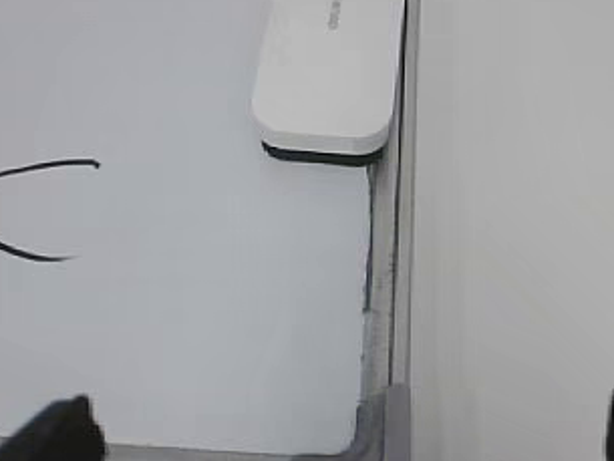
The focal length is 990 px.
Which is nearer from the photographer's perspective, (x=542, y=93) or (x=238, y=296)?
(x=238, y=296)

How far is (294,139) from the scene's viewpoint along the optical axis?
0.411m

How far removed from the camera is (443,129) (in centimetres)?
44.7

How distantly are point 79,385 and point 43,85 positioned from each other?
160mm

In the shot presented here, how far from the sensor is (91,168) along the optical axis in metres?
0.427

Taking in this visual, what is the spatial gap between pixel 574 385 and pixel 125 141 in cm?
21.5

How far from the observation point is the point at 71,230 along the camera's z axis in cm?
40.5

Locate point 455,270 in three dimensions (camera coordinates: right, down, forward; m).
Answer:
(0.061, 0.016, 0.398)

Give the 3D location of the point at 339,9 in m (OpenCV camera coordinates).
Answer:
(0.015, -0.101, 0.452)

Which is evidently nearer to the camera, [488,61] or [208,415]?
[208,415]

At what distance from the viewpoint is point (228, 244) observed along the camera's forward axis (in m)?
0.399

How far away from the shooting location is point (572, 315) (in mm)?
384

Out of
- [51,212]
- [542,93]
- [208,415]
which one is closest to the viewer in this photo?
[208,415]

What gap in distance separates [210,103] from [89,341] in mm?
131

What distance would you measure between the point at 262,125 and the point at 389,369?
0.119 meters

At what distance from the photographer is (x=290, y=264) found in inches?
15.40

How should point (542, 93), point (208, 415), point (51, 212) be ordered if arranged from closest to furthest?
point (208, 415), point (51, 212), point (542, 93)

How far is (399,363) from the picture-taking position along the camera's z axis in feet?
1.187

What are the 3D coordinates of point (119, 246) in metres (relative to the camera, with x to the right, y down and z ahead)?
(-0.075, 0.007, 0.400)

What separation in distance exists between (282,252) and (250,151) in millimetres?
57

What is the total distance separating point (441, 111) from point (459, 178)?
0.041 meters

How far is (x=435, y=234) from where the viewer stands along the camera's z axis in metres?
0.410
